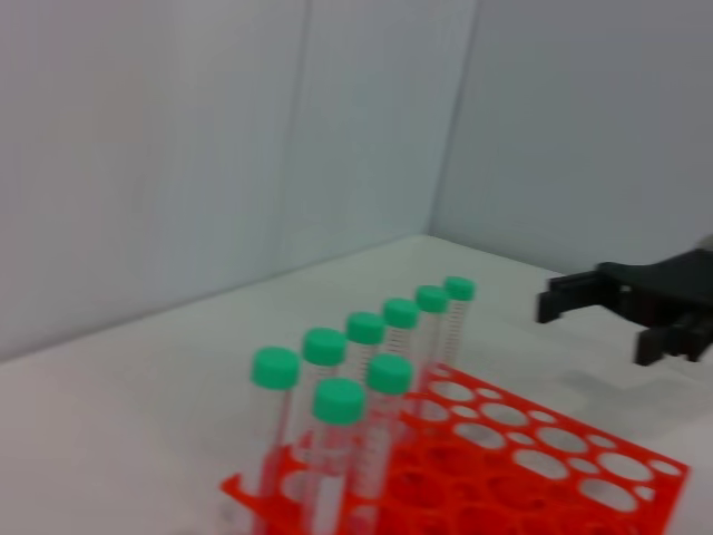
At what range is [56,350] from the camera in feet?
1.675

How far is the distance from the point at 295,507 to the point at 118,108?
33.9cm

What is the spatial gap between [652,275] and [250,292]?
1.210 ft

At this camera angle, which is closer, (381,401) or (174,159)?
(381,401)

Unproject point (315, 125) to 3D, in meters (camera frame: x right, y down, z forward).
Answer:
(-0.035, -0.154, 0.718)

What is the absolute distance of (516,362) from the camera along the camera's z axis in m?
0.627

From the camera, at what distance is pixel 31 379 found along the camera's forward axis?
0.466m

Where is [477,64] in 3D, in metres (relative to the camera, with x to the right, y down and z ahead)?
(0.181, -0.292, 0.963)

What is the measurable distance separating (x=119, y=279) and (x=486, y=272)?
0.494m

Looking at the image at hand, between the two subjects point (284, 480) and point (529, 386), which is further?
point (529, 386)

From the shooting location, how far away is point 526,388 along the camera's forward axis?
0.579m

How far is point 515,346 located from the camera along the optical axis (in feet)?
2.181

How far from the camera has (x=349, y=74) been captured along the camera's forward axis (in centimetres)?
74.1

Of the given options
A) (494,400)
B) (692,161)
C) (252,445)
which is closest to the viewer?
(252,445)

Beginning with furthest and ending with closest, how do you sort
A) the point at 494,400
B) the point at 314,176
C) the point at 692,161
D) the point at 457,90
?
the point at 457,90, the point at 692,161, the point at 314,176, the point at 494,400

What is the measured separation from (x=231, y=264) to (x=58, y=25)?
28.1 cm

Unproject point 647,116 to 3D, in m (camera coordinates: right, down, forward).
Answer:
(0.375, -0.193, 0.860)

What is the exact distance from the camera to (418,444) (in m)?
0.368

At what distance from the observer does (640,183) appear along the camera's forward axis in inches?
34.51

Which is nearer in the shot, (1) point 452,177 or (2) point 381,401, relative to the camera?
(2) point 381,401

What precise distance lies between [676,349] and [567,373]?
161 millimetres

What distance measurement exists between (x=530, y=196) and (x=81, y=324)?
63.8 centimetres

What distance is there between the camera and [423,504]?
0.328m
